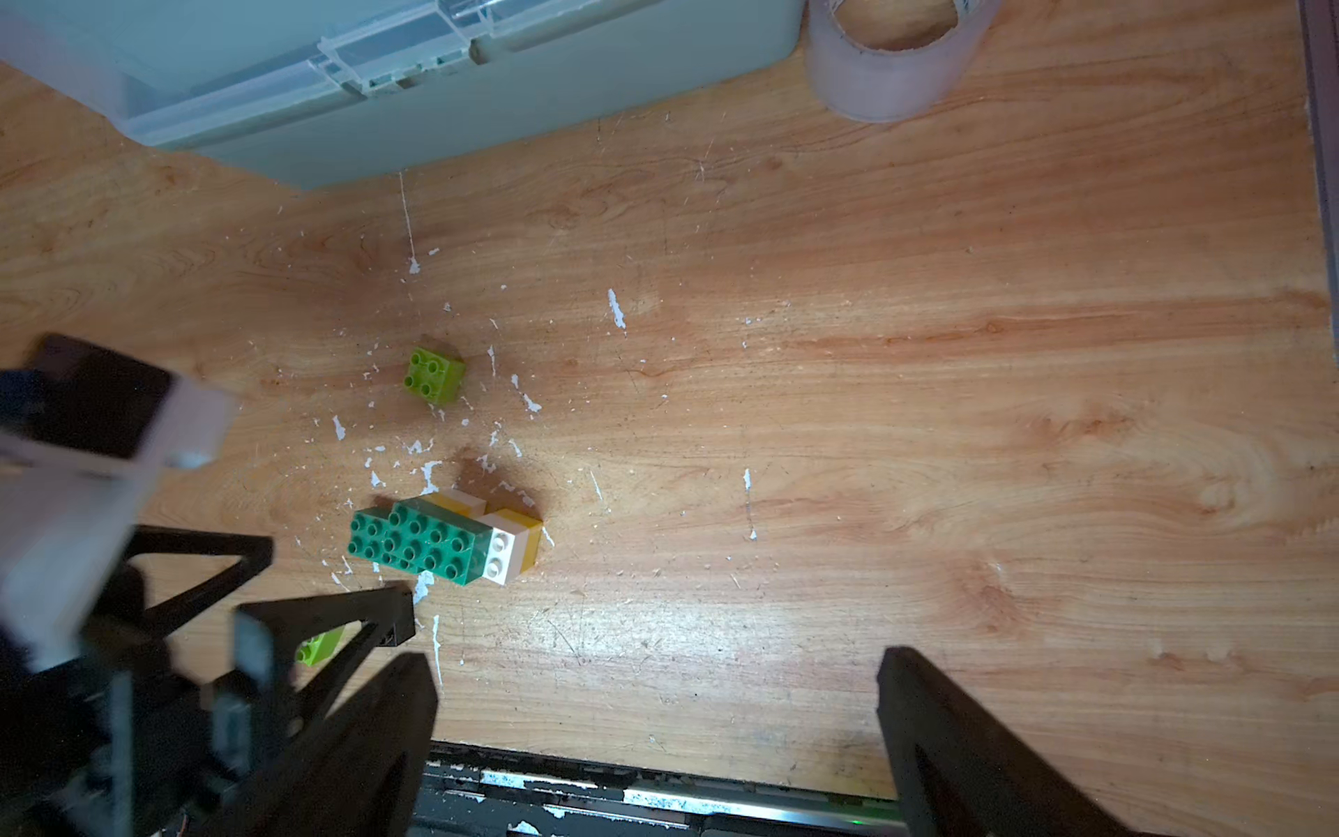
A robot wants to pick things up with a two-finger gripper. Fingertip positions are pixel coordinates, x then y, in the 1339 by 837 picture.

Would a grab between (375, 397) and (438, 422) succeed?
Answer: No

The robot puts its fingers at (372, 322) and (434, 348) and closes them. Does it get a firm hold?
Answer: No

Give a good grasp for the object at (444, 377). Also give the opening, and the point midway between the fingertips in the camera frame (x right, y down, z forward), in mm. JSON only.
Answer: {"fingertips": [[407, 342], [474, 411]], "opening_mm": 78, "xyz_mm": [-163, -23, 356]}

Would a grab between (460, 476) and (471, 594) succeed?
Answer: Yes

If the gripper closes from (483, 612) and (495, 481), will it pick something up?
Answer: Yes

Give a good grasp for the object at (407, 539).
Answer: [[437, 470], [487, 598]]

